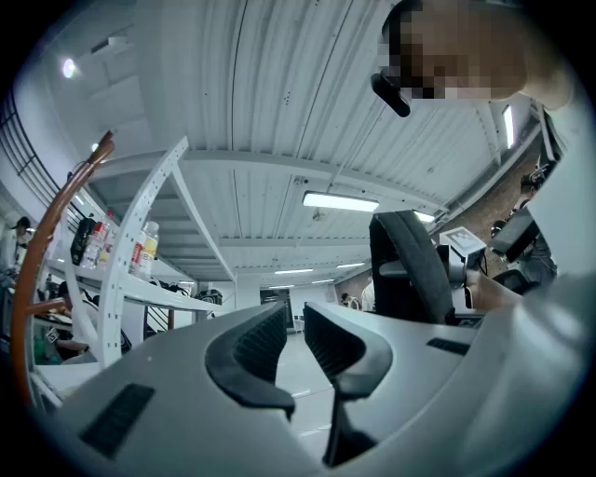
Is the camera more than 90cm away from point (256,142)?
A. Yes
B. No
A.
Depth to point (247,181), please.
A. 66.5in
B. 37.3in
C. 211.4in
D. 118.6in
A.
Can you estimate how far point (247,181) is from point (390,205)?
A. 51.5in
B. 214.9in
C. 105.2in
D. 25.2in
C.
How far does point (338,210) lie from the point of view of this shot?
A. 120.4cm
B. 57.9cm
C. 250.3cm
C.
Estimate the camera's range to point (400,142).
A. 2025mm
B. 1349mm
B.
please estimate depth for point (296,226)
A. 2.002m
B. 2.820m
B.
